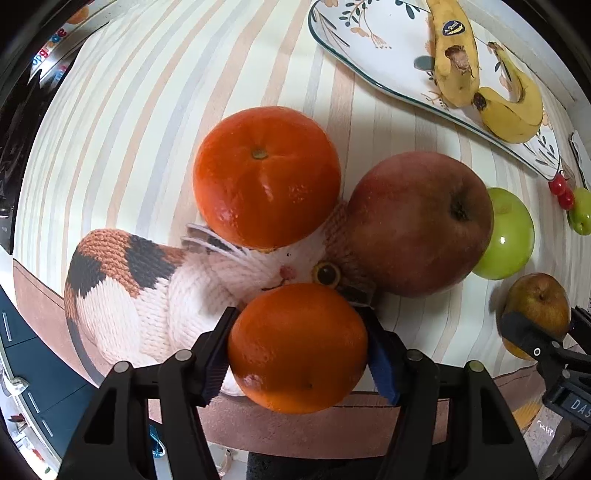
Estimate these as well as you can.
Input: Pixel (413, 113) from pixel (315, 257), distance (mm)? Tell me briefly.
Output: Looks like 122 millimeters.
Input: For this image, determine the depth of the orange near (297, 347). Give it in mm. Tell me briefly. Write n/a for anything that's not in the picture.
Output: Approximately 78 millimeters.
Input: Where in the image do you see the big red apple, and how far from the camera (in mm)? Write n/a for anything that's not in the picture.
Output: (419, 223), 64 millimeters
